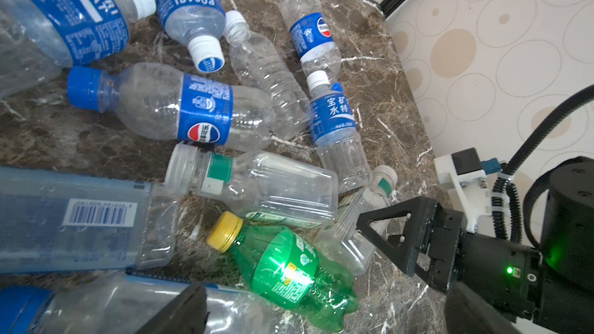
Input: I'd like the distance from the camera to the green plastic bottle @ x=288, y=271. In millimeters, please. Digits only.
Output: 209
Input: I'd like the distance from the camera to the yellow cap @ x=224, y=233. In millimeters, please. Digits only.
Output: 201
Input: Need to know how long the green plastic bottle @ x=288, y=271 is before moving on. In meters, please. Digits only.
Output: 0.152
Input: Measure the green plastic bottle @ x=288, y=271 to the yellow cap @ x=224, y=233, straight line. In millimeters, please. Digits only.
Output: 63
